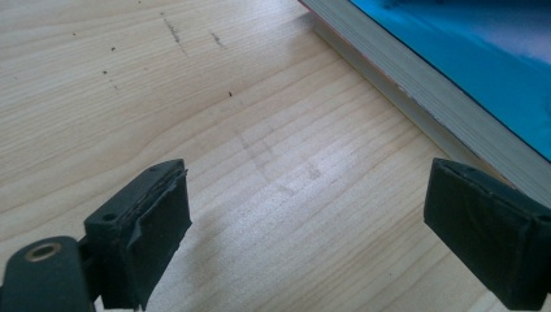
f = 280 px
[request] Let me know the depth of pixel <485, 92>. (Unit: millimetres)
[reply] 117 millimeters.
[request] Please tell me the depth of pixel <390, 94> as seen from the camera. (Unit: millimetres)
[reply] 154 millimeters.
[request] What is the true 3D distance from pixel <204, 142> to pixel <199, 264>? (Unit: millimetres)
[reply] 57 millimeters.
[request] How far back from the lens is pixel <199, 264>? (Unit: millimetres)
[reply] 115 millimeters.
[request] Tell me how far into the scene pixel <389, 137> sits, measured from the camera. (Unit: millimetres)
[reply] 147 millimeters.
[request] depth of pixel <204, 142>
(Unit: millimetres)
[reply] 140 millimeters.
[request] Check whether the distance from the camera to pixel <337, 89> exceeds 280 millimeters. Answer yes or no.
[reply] No.
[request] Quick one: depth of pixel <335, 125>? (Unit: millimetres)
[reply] 149 millimeters.
